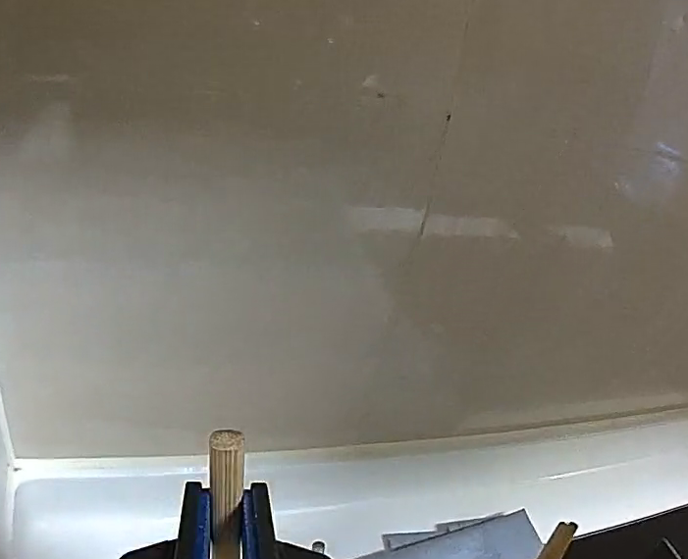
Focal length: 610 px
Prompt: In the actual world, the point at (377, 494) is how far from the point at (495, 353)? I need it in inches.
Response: about 6.0 in

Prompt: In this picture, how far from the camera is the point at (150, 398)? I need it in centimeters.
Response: about 38.3 cm

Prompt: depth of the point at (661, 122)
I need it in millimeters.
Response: about 391 mm

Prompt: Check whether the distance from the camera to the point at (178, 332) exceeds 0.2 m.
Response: yes

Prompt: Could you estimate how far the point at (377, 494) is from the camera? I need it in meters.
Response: about 0.482 m

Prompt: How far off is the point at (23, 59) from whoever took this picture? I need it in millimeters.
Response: about 251 mm

